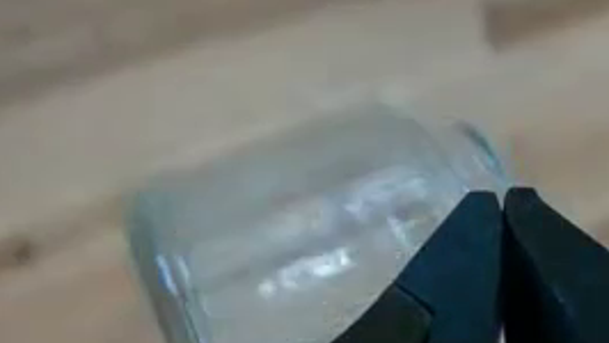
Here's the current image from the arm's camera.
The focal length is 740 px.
Question: What is the direct line distance between pixel (163, 296) and pixel (582, 213)? Give it in inches. No need to be exact. Don't use digits.
Answer: Six inches

Question: Looking at this photo, what's the depth of pixel (163, 296)? Give it in inches. No need to be exact. Don't use digits.
Answer: Nine inches

Question: Less than 4.5 inches from the camera: is that where pixel (46, 67) is? Write 1 for yes and 0 for no.
Answer: 0

Question: distance from pixel (67, 268) to pixel (475, 97)? Give it in inches. No need to be exact. Don't use digits.
Answer: Five inches

Question: Determine whether pixel (67, 268) is positioned at a distance of less than 3.8 inches from the camera. Write 1 for yes and 0 for no.
Answer: 0

